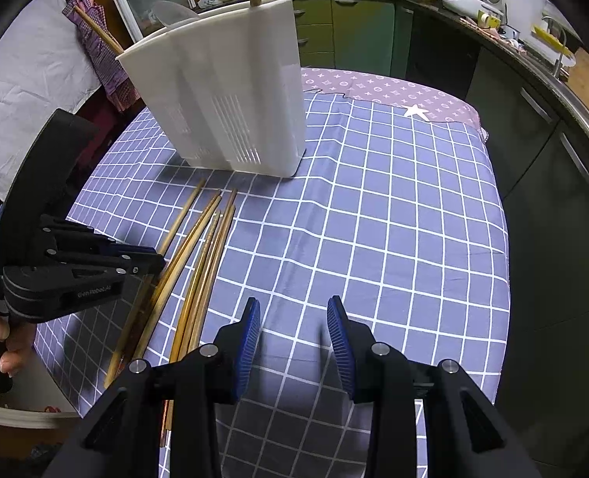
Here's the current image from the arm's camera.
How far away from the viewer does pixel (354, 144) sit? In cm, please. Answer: 23.4 centimeters
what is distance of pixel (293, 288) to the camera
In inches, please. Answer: 6.9 inches
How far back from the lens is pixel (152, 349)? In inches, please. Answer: 6.5 inches
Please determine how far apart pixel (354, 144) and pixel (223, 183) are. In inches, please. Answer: 5.5 inches
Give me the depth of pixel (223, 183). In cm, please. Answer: 23.0 centimeters
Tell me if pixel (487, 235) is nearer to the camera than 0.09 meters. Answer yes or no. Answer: no
